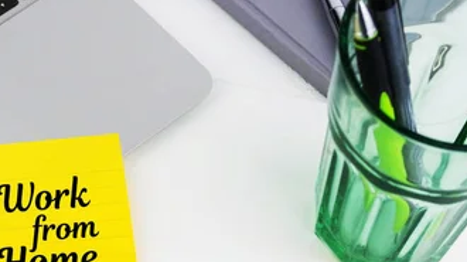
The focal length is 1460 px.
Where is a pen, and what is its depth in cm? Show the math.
Position in the image: (385, 106)
Edge pixels: (362, 2), (402, 228)
Span in pixels = sqrt((402 - 362)^2 + (228 - 2)^2) = 230 px
True span ≈ 9.2 cm
Distance = focal length * true span / span in pixels = 1460 * 9.2 / 230 = 58.4 cm
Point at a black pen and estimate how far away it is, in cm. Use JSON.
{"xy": [394, 48], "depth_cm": 58.1}
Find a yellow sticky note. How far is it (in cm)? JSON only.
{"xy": [50, 245], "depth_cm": 66.9}
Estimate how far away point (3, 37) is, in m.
0.70
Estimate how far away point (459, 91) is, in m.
0.64
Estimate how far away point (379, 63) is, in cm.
58.3
